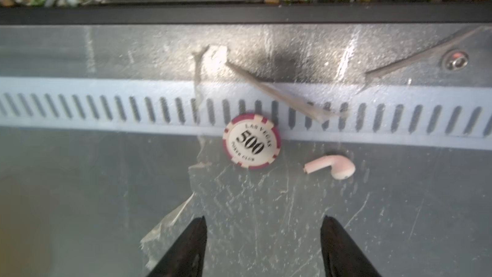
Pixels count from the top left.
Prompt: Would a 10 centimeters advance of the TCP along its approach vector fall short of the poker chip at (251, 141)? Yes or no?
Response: no

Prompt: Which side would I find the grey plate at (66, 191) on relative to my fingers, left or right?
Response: Left, that's it.

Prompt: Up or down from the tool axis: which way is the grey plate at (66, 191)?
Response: It's down.

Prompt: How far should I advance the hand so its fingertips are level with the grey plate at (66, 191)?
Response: 0.077 meters from the fingertips.

